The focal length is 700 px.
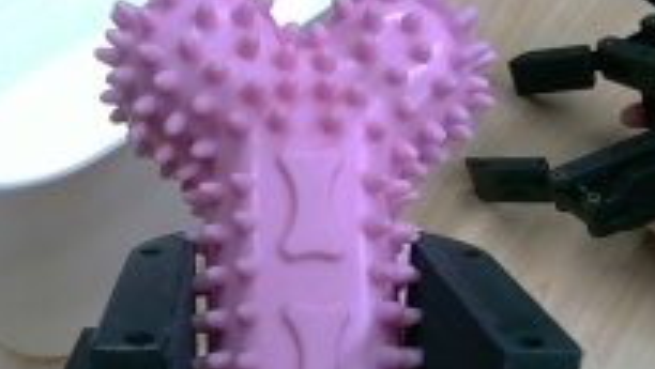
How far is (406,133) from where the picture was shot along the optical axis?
0.096 m

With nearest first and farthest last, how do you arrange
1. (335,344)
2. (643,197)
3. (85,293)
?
(335,344) → (85,293) → (643,197)

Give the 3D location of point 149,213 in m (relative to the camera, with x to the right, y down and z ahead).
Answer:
(-0.051, 0.008, 0.196)

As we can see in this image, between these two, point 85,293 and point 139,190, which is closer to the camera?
point 139,190

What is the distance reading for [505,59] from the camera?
1.372 ft

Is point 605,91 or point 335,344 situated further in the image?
point 605,91

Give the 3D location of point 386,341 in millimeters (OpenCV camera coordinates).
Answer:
(7, 19, 86)

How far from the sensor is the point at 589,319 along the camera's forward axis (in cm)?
34.2

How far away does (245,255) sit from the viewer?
0.083 metres

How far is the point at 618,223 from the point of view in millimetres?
308

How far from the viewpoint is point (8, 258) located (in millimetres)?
170

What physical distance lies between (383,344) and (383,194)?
19 mm

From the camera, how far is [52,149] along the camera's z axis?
30.4 cm

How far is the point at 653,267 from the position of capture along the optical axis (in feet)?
1.205

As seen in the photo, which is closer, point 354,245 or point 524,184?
point 354,245

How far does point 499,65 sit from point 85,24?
228 mm

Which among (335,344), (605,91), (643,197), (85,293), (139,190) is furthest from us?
(605,91)

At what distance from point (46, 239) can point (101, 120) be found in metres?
0.161

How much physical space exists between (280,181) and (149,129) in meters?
0.021

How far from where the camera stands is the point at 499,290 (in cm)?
8.6

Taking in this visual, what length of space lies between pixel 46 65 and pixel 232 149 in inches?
10.75

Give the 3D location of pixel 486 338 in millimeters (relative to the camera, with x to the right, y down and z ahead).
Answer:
(17, 17, 76)
